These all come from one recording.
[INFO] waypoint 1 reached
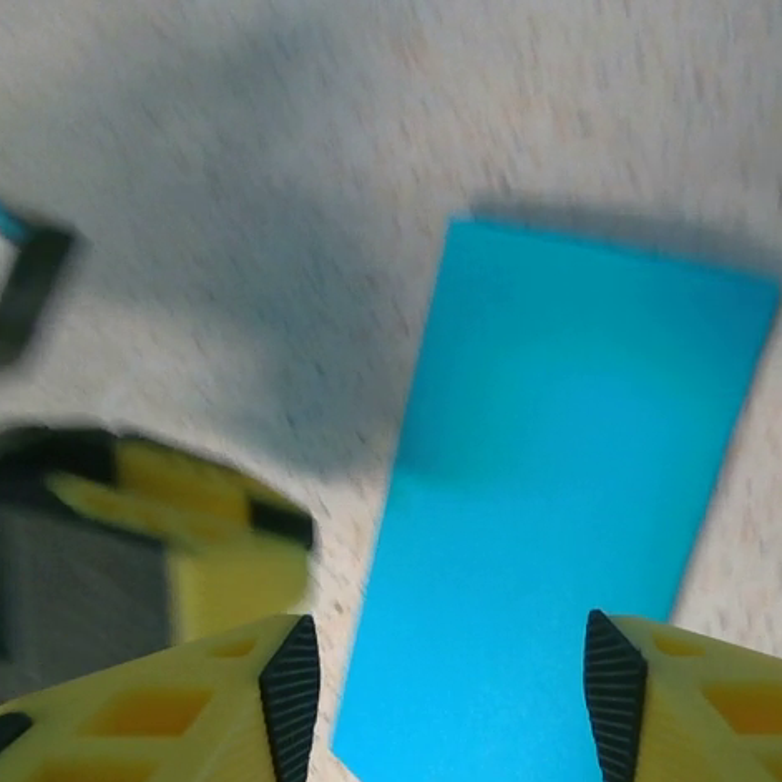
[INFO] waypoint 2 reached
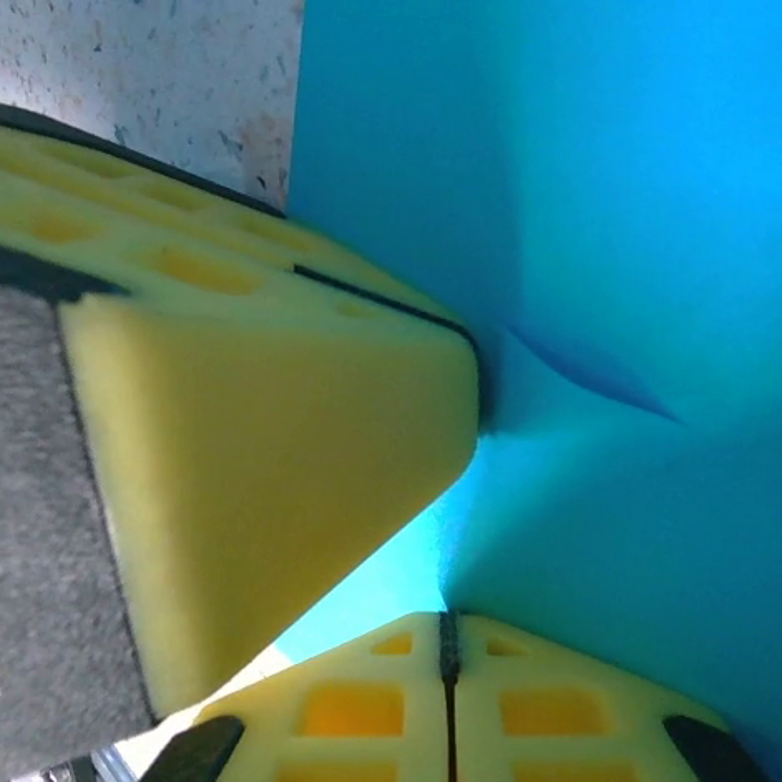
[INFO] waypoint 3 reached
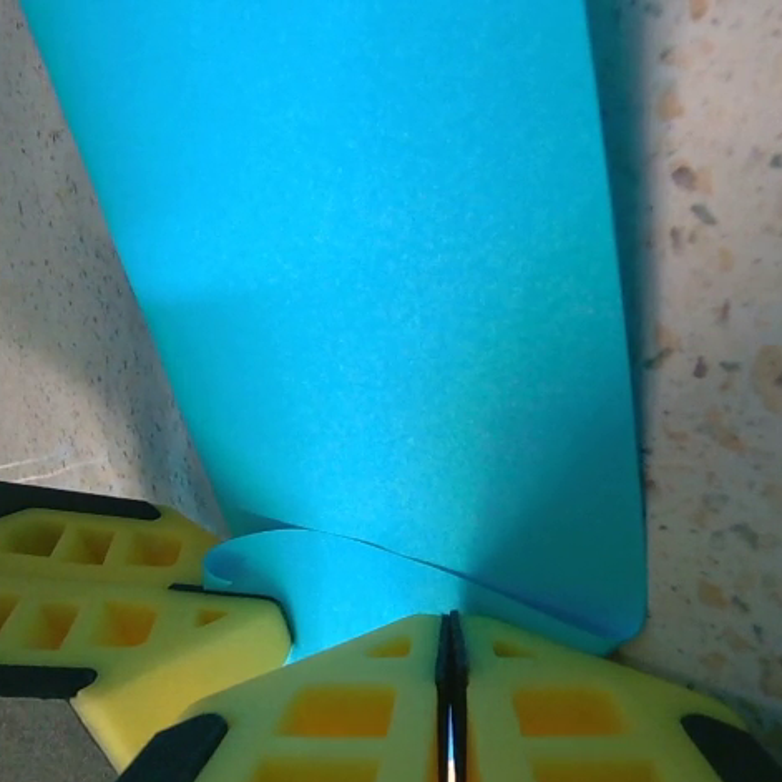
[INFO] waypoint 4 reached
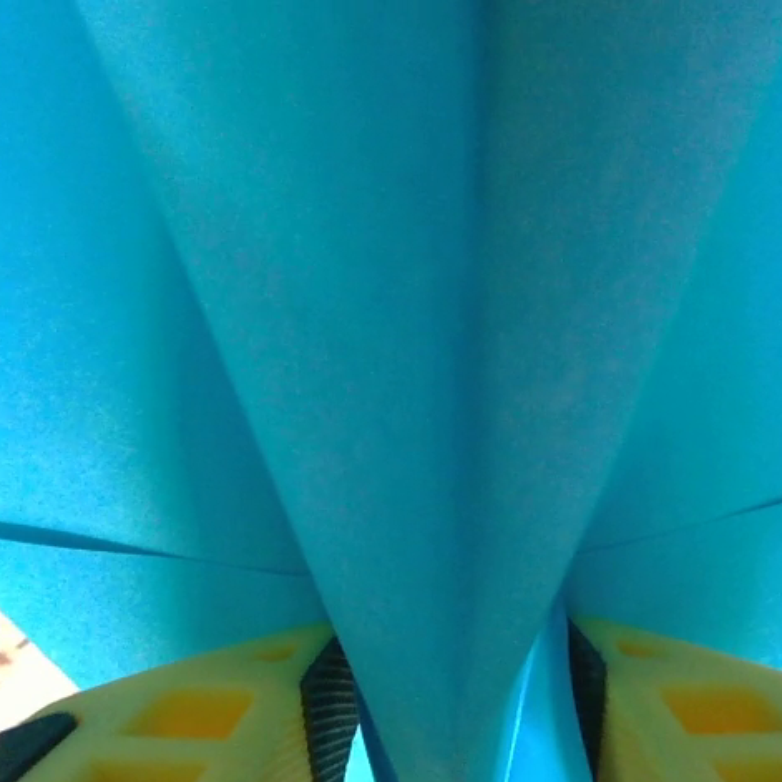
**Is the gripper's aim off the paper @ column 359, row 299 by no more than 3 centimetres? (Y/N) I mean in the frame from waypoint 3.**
N

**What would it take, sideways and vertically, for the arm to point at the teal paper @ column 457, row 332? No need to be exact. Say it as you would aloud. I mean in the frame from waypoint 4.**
right: zero centimetres; up: five centimetres

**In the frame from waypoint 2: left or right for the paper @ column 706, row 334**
right

